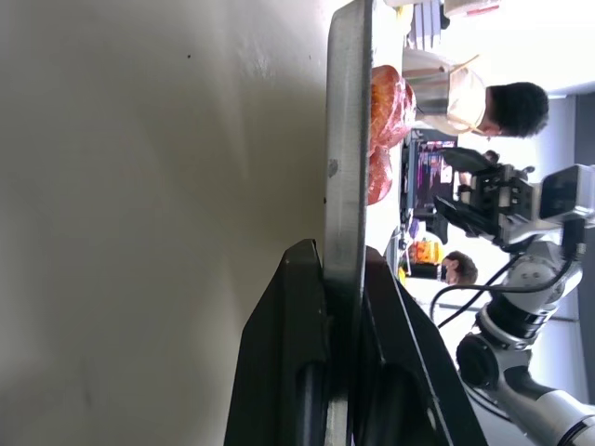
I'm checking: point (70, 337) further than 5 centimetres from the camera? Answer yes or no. yes
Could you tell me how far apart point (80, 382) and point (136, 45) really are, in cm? 7.7 centimetres
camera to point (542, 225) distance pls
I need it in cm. 32.4 centimetres
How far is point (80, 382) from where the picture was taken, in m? 0.079 metres
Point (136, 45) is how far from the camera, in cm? 8.5 centimetres
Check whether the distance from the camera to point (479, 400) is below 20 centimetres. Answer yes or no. no
